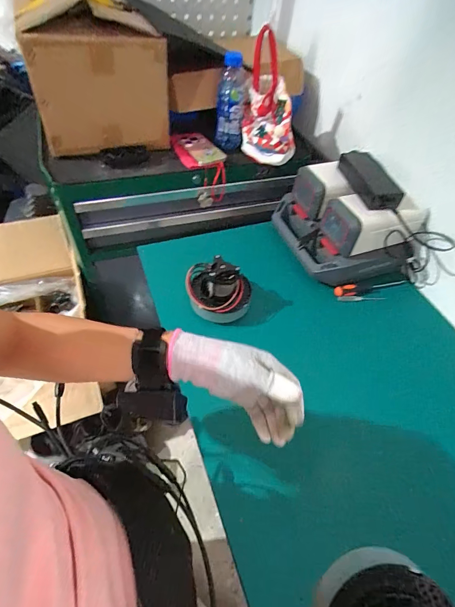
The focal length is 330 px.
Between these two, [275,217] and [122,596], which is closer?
[122,596]

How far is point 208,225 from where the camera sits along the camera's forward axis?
960 mm

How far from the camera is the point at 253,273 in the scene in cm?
76.8

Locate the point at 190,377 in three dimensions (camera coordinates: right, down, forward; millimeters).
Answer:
(-39, 77, 347)

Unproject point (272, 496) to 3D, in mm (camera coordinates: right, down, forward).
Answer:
(69, 293, 502)

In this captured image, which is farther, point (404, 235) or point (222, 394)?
point (404, 235)

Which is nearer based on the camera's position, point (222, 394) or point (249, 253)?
point (222, 394)

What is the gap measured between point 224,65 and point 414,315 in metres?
0.721

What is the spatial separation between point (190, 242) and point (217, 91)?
13.79 inches

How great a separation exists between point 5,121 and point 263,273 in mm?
1121

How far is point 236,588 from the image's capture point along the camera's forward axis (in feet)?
3.289

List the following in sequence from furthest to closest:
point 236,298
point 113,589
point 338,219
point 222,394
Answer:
1. point 338,219
2. point 236,298
3. point 222,394
4. point 113,589

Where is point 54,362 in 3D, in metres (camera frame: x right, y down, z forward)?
(-0.175, 0.060, 0.335)

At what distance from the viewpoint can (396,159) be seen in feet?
3.065

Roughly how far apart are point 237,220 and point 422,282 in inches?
19.70

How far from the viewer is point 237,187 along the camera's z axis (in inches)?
35.18

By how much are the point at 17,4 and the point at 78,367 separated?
3.075ft

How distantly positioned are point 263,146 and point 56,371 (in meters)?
0.733

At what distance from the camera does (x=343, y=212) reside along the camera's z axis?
70.8 centimetres

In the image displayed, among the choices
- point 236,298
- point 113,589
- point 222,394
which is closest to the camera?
point 113,589

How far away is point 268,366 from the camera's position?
33.4cm

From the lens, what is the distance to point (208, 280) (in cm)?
65.1

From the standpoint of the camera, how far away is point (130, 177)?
757 millimetres
